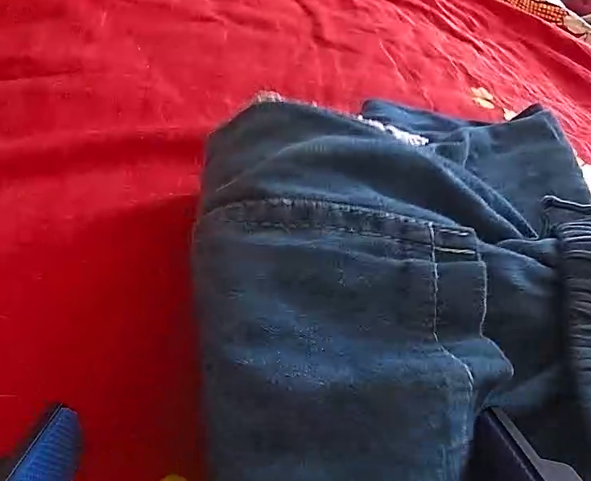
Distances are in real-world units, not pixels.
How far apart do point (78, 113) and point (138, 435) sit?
0.449ft

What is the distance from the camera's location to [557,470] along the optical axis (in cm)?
7.8

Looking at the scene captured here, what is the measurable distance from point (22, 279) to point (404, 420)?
11.6 centimetres

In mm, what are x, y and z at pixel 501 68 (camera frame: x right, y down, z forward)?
(163, -138, 352)

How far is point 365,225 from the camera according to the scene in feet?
0.386

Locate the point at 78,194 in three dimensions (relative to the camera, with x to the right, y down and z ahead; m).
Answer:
(-0.076, -0.017, 0.161)

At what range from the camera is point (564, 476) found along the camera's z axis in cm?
7.6

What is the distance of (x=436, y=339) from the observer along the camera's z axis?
0.108 metres

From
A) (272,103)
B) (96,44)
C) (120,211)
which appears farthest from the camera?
(96,44)

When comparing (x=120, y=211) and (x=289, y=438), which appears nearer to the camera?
(x=289, y=438)

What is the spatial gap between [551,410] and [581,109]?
1.102ft

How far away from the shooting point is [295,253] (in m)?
0.114

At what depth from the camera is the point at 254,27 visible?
0.893 ft

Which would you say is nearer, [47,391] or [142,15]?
[47,391]

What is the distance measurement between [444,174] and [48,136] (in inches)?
5.79

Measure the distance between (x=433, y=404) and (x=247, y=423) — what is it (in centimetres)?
3.9

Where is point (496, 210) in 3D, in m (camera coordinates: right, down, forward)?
(0.063, -0.010, 0.146)

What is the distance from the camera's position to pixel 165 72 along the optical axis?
22.1cm

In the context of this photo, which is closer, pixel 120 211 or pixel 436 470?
pixel 436 470

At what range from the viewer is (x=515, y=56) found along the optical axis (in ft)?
1.277

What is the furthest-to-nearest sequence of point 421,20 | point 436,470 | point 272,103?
point 421,20, point 272,103, point 436,470

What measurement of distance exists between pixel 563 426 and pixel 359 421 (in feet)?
0.203

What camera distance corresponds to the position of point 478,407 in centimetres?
10.3
